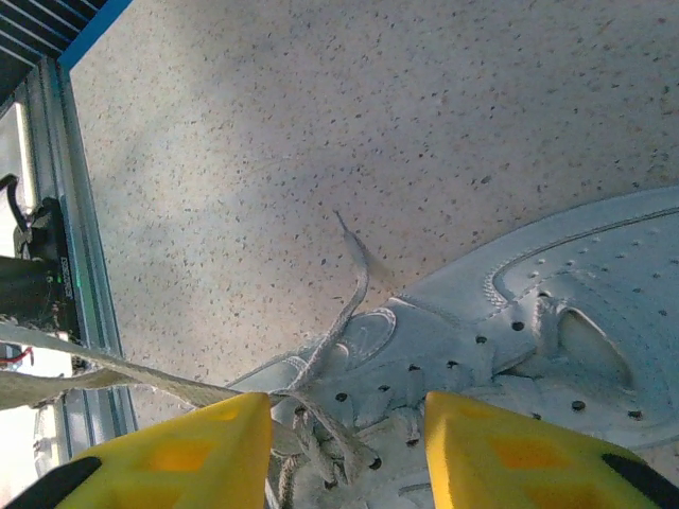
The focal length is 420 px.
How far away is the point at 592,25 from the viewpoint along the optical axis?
210 millimetres

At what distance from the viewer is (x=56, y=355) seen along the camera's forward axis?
37.1 centimetres

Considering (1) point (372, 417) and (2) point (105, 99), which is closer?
(1) point (372, 417)

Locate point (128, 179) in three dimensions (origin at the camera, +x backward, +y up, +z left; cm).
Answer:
(-37.4, 7.2, 19.2)

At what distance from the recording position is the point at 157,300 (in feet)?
1.06

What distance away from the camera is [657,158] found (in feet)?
0.61

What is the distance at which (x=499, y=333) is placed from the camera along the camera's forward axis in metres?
0.14

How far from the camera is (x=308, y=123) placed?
28.7 centimetres

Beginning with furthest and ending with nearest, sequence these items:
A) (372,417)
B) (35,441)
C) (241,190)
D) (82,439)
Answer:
1. (35,441)
2. (82,439)
3. (241,190)
4. (372,417)

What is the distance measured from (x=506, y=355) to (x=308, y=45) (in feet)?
0.86

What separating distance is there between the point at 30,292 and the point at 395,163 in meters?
0.33

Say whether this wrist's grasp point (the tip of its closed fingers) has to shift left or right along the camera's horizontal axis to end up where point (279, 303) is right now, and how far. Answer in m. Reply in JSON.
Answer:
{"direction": "left", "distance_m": 0.041}

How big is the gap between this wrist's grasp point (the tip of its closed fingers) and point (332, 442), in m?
0.04

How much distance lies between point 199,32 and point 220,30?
1.01 inches

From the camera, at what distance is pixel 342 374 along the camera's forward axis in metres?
0.15

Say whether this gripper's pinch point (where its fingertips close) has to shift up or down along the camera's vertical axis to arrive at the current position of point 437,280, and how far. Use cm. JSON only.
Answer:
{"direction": "up", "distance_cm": 2.5}

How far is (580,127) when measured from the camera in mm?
204

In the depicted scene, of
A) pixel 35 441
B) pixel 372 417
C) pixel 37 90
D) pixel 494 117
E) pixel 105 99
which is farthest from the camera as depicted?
pixel 37 90

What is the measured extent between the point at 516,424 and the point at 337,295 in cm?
18.0

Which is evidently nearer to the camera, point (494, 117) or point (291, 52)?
point (494, 117)

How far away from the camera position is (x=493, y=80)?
9.04 inches

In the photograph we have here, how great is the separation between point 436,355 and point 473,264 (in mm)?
49

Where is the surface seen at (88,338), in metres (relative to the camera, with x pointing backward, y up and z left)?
(-0.359, -0.070, 0.220)

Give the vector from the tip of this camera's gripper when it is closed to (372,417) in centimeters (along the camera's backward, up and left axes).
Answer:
(-3.7, -1.5, -0.9)

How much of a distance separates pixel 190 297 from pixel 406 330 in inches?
7.95

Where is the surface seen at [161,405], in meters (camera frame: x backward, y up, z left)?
(-0.301, -0.107, 0.131)

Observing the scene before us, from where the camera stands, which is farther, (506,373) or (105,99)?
(105,99)
